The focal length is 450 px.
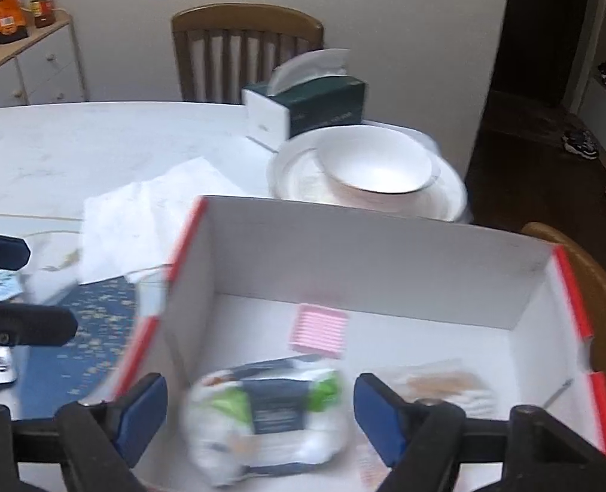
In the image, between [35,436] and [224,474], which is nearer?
[35,436]

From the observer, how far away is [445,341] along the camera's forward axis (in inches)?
14.44

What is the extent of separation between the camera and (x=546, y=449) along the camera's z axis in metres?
0.074

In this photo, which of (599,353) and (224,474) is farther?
(599,353)

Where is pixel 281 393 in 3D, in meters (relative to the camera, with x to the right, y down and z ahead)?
(-0.013, 0.091, 0.266)

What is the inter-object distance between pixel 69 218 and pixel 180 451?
0.317 m

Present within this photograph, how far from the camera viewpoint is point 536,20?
2315 millimetres

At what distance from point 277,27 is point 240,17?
0.114 metres

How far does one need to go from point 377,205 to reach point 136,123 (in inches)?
16.71

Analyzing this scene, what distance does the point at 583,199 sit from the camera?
1939 millimetres

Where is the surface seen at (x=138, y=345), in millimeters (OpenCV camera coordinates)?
(-89, 53, 226)

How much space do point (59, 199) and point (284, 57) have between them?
88.7 centimetres

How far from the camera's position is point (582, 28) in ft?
7.450

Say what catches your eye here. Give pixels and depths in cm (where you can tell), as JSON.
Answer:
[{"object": "blue mat", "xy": [81, 342]}, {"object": "soft white pack", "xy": [273, 423], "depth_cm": 26.9}, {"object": "bowl", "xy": [374, 165], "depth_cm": 44.2}]

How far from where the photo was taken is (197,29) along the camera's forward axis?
1.162 m

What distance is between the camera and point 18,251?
20.5 centimetres

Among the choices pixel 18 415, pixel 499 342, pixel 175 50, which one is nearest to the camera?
pixel 18 415

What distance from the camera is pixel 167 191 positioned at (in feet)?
1.640
